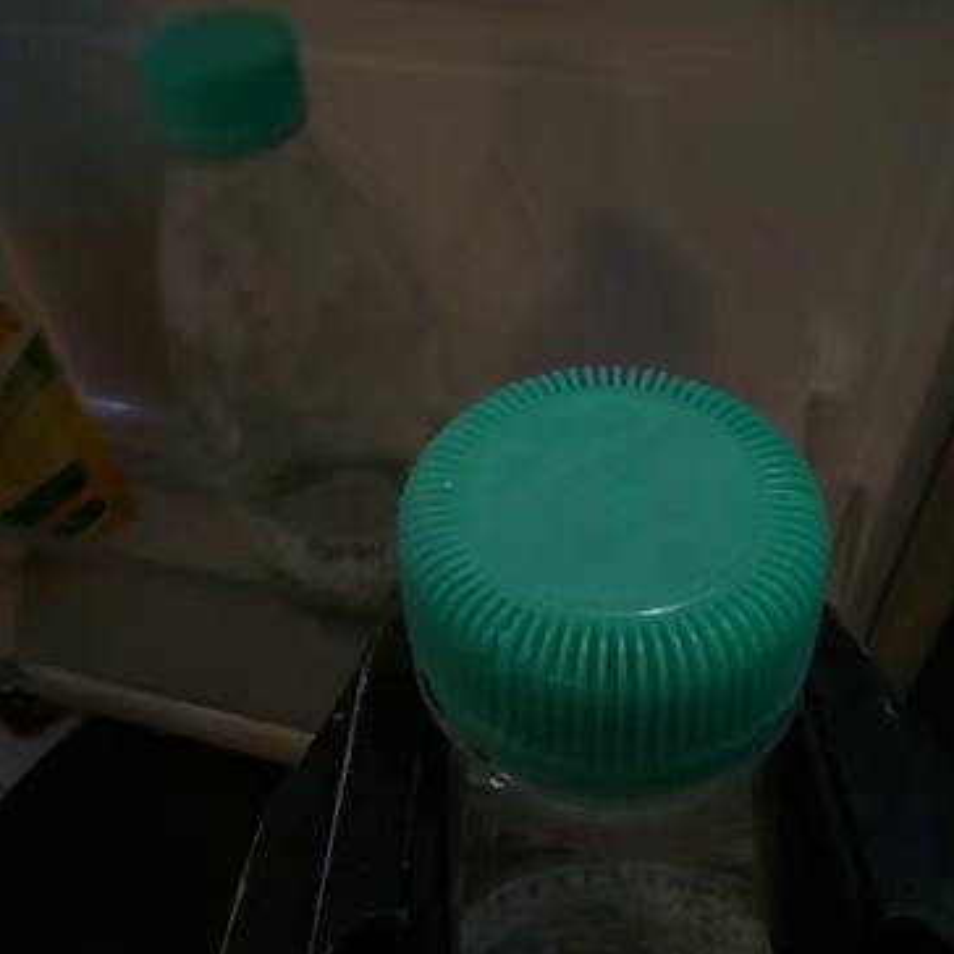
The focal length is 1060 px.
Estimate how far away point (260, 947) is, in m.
0.064
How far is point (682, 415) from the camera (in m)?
0.077
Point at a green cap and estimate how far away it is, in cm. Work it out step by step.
Pixel: (619, 535)
Opposite edges: (614, 368), (614, 795)
Apparent size = 795 − 368 = 427 px
Real size ≈ 3.0 cm
Distance from the camera = focal length × real size / apparent size = 1060 × 3.0 / 427 = 7.4 cm
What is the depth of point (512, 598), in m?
0.066
